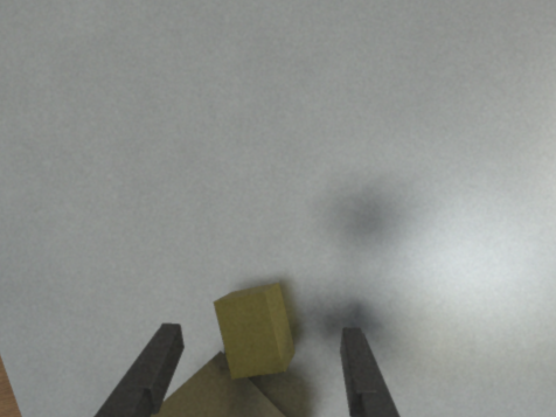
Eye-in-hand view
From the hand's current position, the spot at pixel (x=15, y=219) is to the left.
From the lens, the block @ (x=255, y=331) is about 13.2cm away.
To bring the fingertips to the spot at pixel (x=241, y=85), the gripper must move 1.1cm left, 7.9cm up and 6.7cm forward.
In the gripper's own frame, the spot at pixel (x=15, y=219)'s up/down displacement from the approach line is 1.7cm up.
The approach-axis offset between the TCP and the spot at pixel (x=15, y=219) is 6.9cm.
